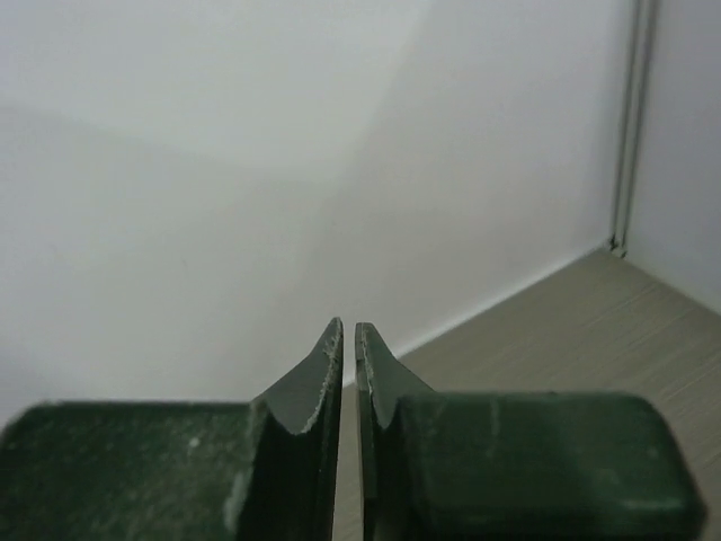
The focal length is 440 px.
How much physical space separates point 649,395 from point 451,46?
606 mm

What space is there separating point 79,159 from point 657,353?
0.89 m

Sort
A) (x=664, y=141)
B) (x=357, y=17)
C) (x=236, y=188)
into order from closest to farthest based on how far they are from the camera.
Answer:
1. (x=357, y=17)
2. (x=236, y=188)
3. (x=664, y=141)

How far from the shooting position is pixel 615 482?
31 mm

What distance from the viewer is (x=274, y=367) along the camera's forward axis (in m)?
0.79

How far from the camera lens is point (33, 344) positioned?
1.971 feet

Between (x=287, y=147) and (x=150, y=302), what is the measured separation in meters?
0.30

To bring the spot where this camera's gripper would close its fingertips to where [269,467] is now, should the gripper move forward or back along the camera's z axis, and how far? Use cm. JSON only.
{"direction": "back", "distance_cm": 10.7}

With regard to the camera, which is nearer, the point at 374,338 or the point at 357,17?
the point at 374,338

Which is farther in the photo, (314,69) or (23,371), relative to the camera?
(23,371)

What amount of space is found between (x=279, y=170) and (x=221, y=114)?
0.11 meters

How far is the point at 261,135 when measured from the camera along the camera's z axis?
1.890 ft

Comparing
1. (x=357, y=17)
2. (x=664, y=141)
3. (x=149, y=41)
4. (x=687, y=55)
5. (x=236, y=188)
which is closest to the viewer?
(x=149, y=41)

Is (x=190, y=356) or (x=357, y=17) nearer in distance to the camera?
(x=357, y=17)

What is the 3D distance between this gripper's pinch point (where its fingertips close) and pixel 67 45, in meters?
0.49

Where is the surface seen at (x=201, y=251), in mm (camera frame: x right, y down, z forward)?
(-227, -30, 626)

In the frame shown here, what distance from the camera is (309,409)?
0.07 meters

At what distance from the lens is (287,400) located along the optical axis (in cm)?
8.1

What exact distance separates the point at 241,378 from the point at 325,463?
745 millimetres

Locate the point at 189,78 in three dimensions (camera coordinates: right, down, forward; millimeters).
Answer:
(-199, -226, 510)

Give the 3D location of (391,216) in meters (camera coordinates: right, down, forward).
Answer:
(0.049, -0.091, 0.723)

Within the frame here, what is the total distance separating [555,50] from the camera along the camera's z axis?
2.230 feet

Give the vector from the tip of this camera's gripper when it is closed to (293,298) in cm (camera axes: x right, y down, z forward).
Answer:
(-10.9, 2.3, 58.1)

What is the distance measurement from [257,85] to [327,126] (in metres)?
0.11

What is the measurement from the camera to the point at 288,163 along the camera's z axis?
2.004 feet

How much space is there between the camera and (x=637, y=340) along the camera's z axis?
0.76m

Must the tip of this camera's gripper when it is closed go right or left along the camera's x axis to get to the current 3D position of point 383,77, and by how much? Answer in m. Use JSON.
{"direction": "right", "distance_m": 0.033}
